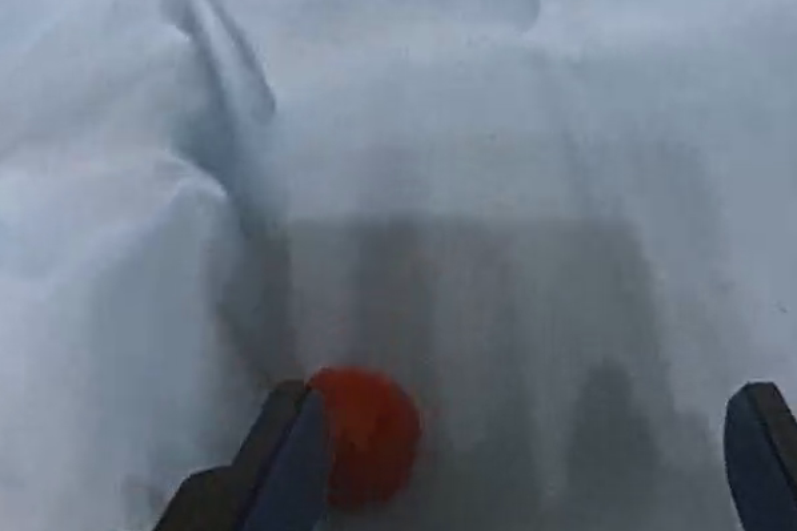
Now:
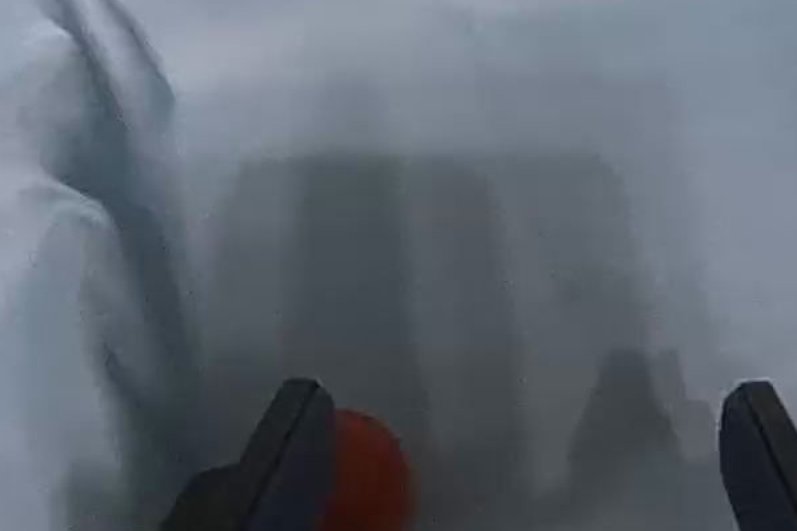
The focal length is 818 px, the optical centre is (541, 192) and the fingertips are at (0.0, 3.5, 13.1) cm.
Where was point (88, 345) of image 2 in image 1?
[205, 302]
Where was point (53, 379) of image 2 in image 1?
[168, 330]
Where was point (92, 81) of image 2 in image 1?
[211, 83]
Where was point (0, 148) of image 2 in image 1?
[123, 132]
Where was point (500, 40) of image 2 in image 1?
[569, 77]
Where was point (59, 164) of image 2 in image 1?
[181, 148]
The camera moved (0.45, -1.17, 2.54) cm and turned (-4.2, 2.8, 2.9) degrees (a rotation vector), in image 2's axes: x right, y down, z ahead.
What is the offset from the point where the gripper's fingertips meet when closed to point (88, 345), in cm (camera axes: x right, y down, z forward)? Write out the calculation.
In image 1: (205, 302)
Lens distortion: too large to triangulate
Depth ≈ 11.7 cm
Right of the camera ≈ -7.4 cm
Down from the camera ≈ 2.5 cm
From the fingertips = (right, down, depth) - fingertips = (-7.4, 2.5, 11.7) - (0.0, 3.5, 13.1) = (-7.4, -1.0, -1.4) cm
Between the fingers? no
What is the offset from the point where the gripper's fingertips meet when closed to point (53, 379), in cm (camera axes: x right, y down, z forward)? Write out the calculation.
In image 1: (168, 330)
Lens distortion: too large to triangulate
Depth ≈ 11.5 cm
Right of the camera ≈ -8.0 cm
Down from the camera ≈ 3.1 cm
From the fingertips = (right, down, depth) - fingertips = (-8.0, 3.1, 11.5) - (0.0, 3.5, 13.1) = (-8.0, -0.4, -1.6) cm
Between the fingers? no
